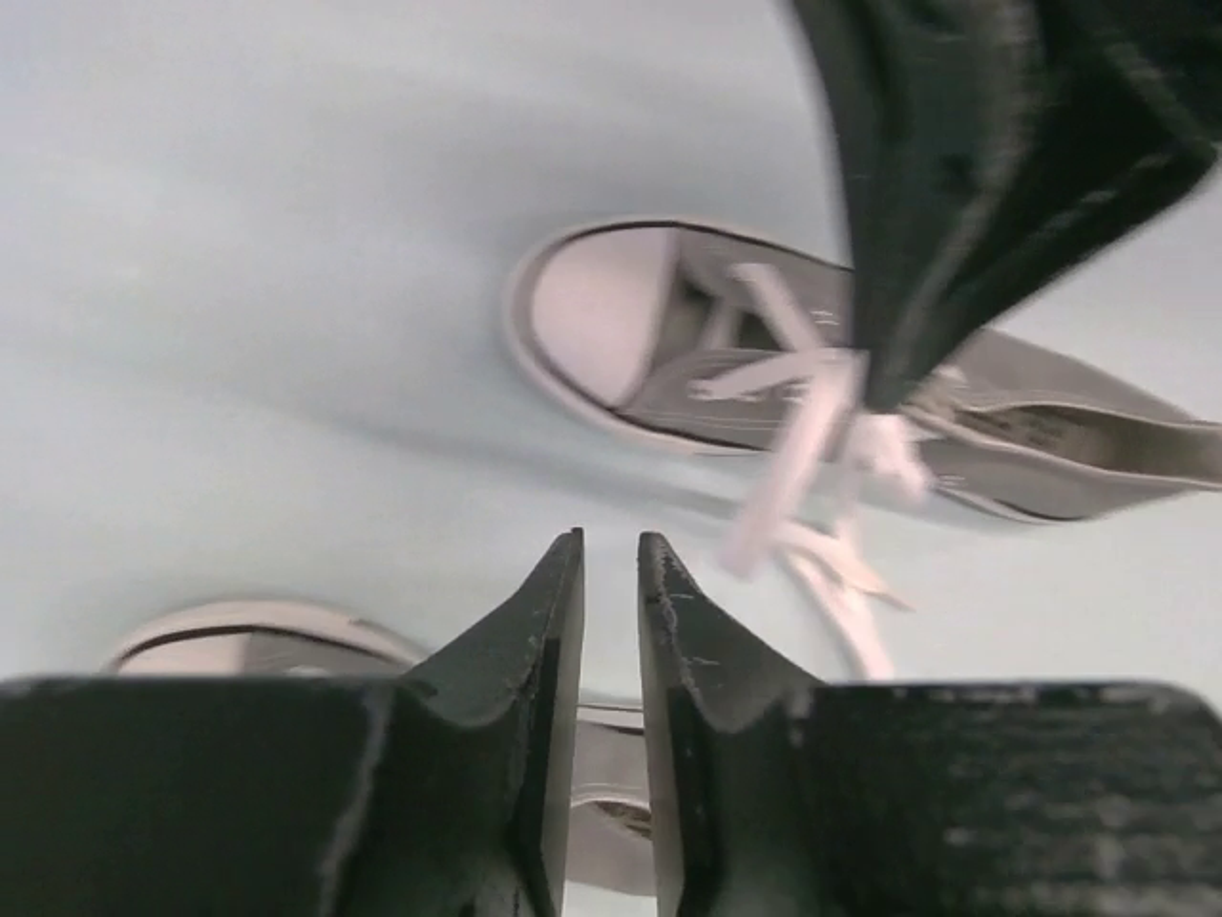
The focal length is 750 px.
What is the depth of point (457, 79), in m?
0.307
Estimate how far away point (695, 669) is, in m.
0.082
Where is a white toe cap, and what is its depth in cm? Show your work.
Location: (600, 295)
Endpoints: (574, 385), (619, 229)
Size in pixels = √((619 − 574)² + (385 − 229)²) = 162 px
Actual size ≈ 6.1 cm
Distance = focal length × actual size ÷ size in pixels = 750 × 6.1 ÷ 162 = 28.2 cm
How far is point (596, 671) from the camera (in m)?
0.310
